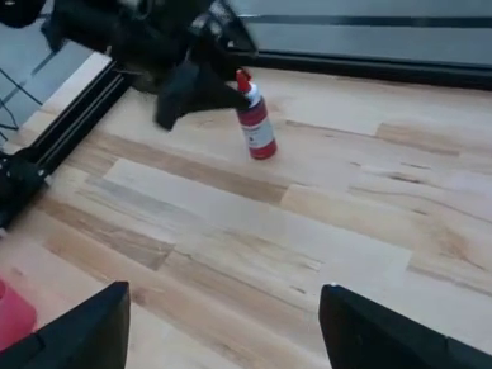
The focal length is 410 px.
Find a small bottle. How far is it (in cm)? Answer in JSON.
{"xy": [254, 116], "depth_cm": 46.2}
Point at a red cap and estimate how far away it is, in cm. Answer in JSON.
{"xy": [242, 77], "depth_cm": 45.0}
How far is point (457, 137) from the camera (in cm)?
44.0
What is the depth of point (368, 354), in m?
0.081
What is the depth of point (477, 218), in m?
0.383
